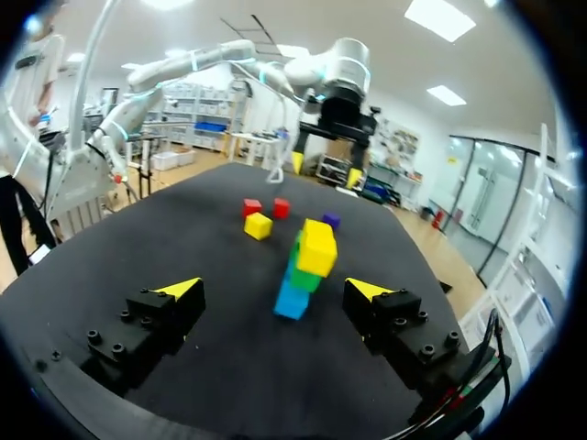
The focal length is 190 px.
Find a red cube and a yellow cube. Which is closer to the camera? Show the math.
Red cube: at (282, 205), depth: about 40.7 cm
Yellow cube: at (258, 225), depth: about 31.4 cm
Comparison: 31.4 < 40.7
Closer to the camera: yellow cube
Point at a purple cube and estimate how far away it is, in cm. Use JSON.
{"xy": [335, 220], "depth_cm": 40.4}
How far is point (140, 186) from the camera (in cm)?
132.3
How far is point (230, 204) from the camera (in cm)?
41.5
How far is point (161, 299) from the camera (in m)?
0.07
